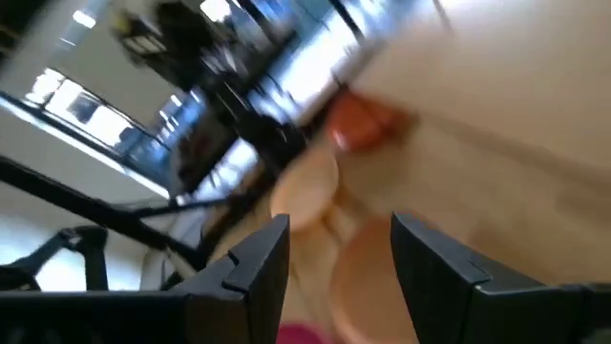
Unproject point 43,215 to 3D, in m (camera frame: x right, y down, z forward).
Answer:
(-2.097, 0.335, 2.402)

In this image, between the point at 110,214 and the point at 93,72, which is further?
the point at 93,72

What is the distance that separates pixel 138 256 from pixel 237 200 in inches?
99.75

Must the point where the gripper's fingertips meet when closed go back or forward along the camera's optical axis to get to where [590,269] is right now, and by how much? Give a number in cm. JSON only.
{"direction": "forward", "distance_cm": 17.7}

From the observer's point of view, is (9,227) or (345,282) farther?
(9,227)

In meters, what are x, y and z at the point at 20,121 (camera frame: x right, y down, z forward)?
(-2.342, -0.411, 2.473)

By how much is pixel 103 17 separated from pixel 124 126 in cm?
87.4

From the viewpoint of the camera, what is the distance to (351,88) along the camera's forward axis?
2.612 ft

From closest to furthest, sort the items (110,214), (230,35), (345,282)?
(345,282), (230,35), (110,214)

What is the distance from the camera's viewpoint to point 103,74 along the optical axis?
2.524m

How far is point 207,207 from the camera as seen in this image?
0.761 meters

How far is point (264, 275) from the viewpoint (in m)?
0.069

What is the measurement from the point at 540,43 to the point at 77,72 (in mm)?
3070

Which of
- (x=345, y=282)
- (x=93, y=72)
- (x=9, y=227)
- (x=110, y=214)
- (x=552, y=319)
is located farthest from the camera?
(x=93, y=72)

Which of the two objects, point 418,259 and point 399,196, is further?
point 399,196

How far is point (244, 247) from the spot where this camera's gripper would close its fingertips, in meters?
0.042

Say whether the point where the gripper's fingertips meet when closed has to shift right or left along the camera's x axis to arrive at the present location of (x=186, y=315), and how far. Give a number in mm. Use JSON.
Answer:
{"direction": "left", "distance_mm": 25}

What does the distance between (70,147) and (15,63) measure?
712mm

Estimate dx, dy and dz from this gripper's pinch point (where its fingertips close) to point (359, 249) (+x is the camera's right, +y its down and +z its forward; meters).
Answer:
(0.064, 0.100, 0.366)

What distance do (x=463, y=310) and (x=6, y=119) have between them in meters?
3.435

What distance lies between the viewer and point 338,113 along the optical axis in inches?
27.71

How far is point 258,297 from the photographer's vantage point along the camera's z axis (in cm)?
6.4

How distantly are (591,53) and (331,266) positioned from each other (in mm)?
465

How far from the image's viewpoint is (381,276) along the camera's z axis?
0.428 meters

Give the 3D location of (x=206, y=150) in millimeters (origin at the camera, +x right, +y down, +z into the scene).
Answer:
(-364, -78, 1082)

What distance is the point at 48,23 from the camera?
232.8 centimetres

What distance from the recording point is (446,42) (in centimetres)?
63.1
